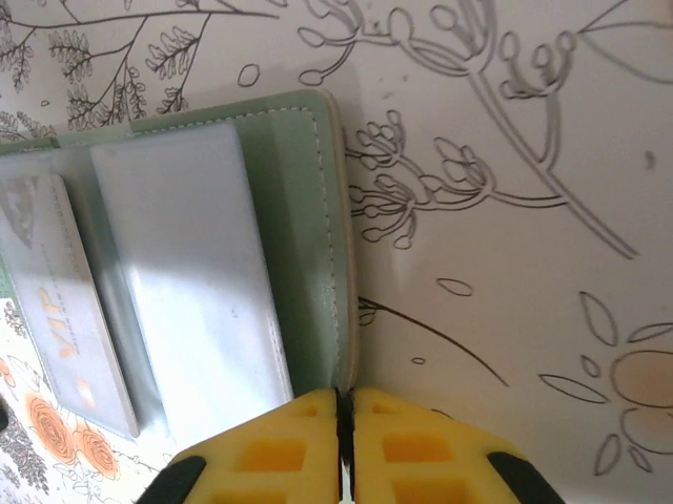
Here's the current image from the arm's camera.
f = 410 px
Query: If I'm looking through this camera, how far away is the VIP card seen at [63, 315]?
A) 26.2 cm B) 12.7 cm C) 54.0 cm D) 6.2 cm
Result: B
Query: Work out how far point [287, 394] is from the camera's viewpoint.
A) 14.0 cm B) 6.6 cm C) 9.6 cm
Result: C
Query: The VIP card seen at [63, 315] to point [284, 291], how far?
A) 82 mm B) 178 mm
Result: A
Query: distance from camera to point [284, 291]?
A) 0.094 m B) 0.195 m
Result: A
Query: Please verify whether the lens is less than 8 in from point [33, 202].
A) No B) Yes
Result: B
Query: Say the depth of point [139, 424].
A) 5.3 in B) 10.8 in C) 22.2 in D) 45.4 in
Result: A
